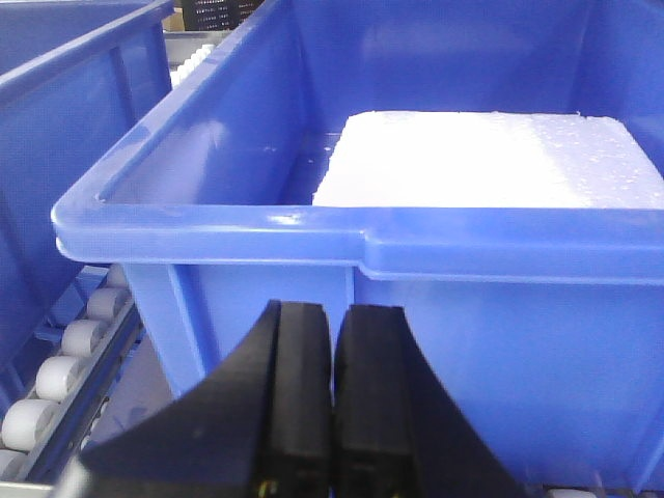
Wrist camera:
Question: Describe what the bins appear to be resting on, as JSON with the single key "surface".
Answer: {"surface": "a rack or conveyor with rows of white rollers"}

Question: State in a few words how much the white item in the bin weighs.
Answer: Can't tell from the photo.

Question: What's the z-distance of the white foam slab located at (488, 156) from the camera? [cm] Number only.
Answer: 40.4

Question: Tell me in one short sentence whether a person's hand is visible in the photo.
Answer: No, there is no person's hand in view.

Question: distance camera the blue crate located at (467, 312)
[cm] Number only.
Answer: 18.9

